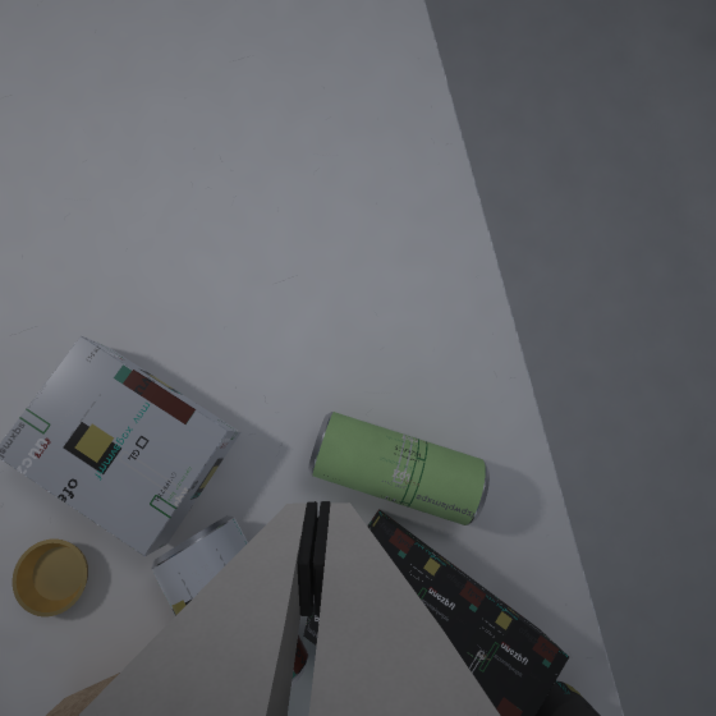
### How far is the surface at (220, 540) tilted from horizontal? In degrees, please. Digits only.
47

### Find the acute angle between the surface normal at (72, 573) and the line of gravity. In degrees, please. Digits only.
0

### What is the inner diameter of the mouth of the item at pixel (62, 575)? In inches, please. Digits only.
2.0

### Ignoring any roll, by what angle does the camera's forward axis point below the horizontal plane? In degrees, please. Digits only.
80

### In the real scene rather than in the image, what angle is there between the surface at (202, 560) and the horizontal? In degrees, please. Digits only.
17

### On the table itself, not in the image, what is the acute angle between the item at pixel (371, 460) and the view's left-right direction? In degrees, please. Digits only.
18

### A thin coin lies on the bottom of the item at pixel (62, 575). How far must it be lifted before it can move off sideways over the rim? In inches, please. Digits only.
0.5

